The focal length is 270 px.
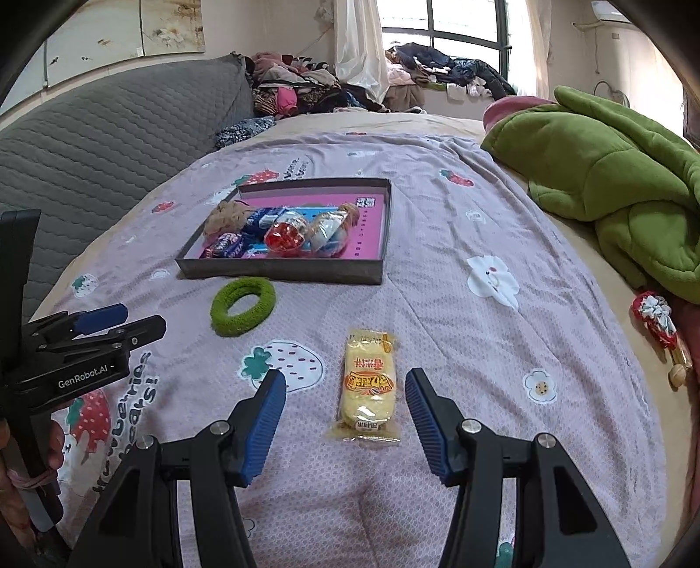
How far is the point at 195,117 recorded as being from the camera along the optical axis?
88.1 cm

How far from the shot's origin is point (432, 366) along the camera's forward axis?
219 millimetres

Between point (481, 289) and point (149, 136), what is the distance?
117.9 cm

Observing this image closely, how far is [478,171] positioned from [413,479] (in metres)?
0.60

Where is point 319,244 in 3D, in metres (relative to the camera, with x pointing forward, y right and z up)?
(0.305, -0.032, 0.070)

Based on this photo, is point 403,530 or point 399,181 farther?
point 399,181

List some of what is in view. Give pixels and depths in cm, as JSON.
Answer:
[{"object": "bed", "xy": [438, 306], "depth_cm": 26.9}, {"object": "yellow snack pack", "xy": [368, 387], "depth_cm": 19.1}]

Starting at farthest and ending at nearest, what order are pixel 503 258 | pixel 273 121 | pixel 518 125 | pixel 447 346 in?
1. pixel 273 121
2. pixel 518 125
3. pixel 503 258
4. pixel 447 346

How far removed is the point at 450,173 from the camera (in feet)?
1.59

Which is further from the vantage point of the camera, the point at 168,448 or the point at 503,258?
the point at 503,258

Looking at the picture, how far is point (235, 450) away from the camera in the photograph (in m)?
0.07

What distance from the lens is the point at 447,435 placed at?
0.07 metres

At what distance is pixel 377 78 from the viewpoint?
166.7 centimetres

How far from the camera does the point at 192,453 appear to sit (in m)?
0.06

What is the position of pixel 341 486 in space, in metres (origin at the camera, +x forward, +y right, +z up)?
(0.154, -0.005, -0.125)

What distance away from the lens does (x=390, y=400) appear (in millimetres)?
184

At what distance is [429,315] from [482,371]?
0.262ft

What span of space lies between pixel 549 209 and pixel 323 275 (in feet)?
1.56
